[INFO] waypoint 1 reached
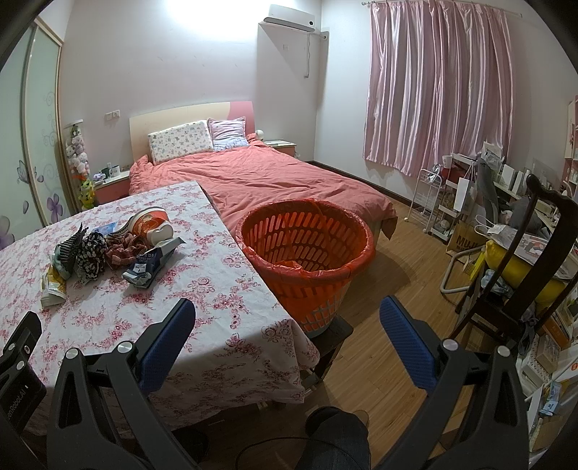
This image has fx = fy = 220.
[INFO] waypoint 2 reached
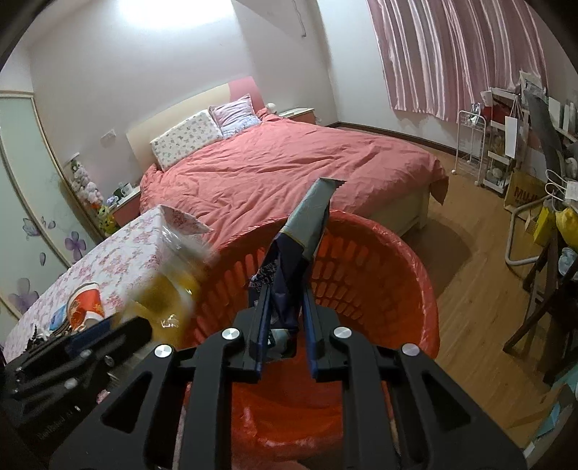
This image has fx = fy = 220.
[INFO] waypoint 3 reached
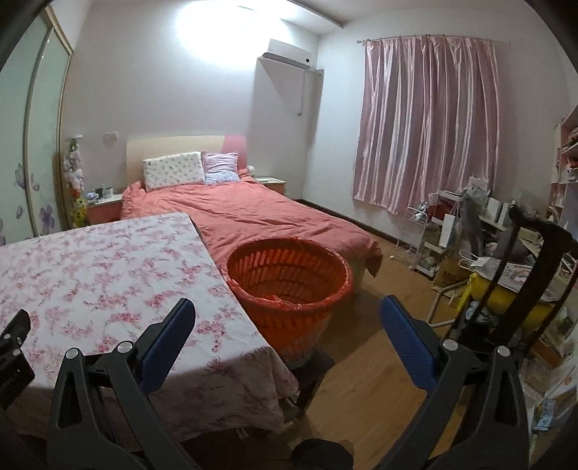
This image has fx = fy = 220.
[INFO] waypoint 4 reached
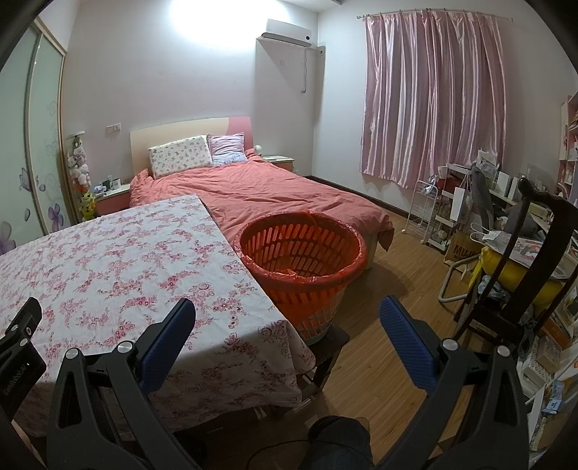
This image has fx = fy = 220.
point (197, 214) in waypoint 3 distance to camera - 1.4 metres
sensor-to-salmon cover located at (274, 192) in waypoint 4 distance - 1.5 metres
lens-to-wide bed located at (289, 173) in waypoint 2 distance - 1.0 metres
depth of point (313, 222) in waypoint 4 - 0.6 metres
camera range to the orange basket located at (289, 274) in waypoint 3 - 0.6 metres
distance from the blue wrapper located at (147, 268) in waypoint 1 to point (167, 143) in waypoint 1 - 2.1 metres
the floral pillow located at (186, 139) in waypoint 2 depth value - 1.8 metres
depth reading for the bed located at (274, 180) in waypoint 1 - 1.4 metres
